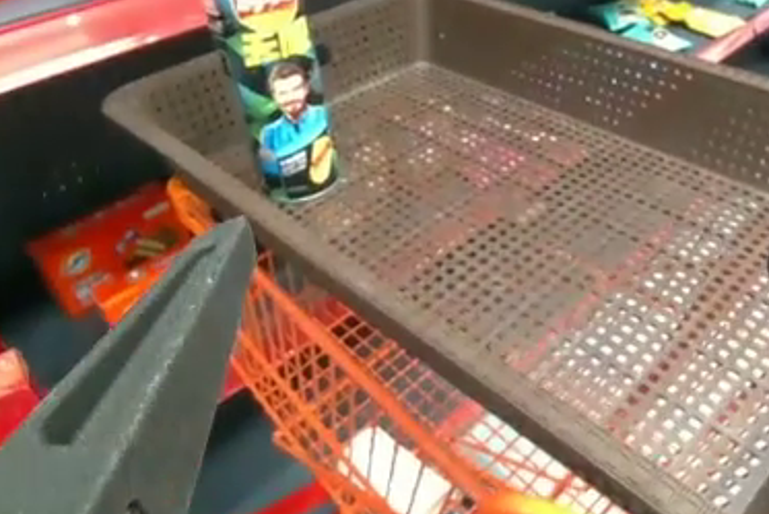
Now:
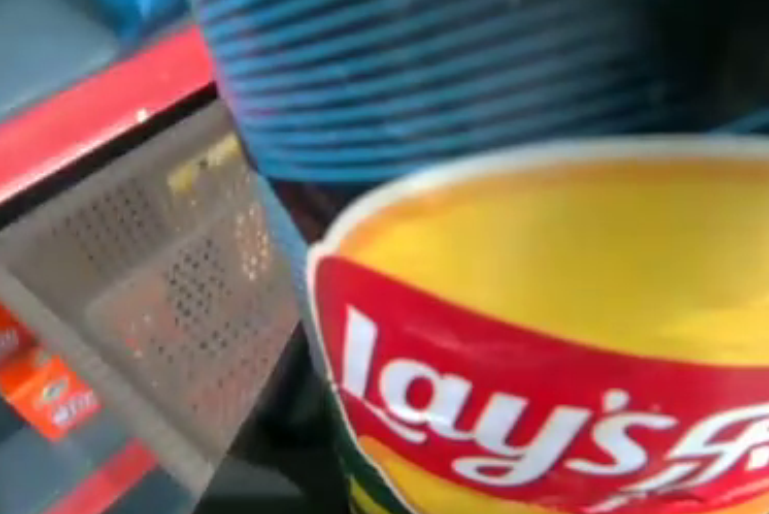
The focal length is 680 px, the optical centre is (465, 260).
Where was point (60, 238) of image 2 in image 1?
[173, 98]
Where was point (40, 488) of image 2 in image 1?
hidden
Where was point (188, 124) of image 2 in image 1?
hidden
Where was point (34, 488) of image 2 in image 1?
hidden
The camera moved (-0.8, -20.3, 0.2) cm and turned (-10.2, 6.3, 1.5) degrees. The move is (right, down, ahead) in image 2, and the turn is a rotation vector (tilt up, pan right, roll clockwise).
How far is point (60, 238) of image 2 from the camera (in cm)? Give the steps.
In image 1: (173, 98)
Lens distortion: small
Corrected for the turn = (173, 98) rotated by (10.2, -6.3, -1.5) degrees = (51, -41)
Disparity in y = -41 - 238 = -279 px
Pixels from centre = -41 - 260 = -301 px
Depth = (focal length * move down - pixels from centre * move ahead) / disparity = (680 * (-20.3) - (-301) * 0.2) / (-279) = (-13804 - (-60.2)) / (-279) = -13743.8 / (-279) = 49.3 cm
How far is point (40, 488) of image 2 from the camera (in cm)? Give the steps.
In image 1: hidden, so can't triangulate
Depth ≈ 71.4 cm
